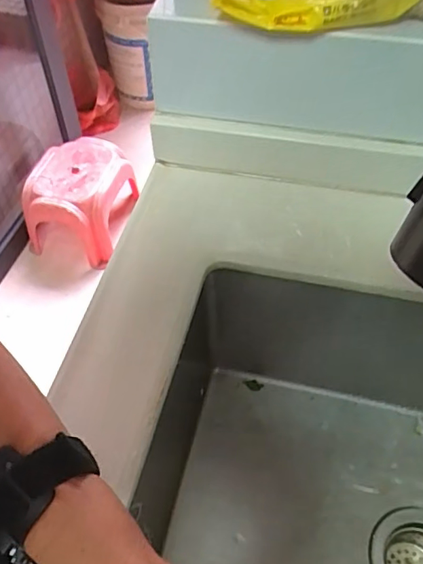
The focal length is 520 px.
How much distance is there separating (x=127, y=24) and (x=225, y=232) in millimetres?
1503

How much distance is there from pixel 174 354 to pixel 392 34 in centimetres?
31.8

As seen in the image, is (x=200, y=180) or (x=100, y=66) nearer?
(x=200, y=180)

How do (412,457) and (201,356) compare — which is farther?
(201,356)

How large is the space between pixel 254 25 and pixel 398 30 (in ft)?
0.38

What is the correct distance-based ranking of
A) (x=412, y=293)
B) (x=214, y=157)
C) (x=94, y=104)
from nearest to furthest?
(x=412, y=293) → (x=214, y=157) → (x=94, y=104)

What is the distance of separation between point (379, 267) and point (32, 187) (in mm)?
1230

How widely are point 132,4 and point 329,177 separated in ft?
4.70

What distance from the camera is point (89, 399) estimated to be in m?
0.40

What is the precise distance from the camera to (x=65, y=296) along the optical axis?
154.3 centimetres

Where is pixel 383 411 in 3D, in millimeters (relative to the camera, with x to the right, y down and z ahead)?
(204, 154, 625)

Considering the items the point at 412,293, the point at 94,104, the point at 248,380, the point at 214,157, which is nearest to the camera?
the point at 412,293

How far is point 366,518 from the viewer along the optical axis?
558mm

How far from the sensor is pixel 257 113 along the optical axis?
584mm

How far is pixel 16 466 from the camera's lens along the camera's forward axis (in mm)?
237

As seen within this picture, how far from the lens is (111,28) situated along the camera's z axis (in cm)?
185.5

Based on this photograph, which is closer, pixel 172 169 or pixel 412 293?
pixel 412 293

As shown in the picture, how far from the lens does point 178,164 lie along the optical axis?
576 millimetres

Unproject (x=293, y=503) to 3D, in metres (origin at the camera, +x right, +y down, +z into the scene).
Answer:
(0.090, 0.242, 0.567)

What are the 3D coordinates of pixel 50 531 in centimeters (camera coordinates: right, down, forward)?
(-7.2, 11.1, 22.6)

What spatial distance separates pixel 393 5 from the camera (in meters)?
0.43

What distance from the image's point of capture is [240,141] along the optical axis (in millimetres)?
538

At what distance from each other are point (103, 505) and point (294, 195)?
0.40m
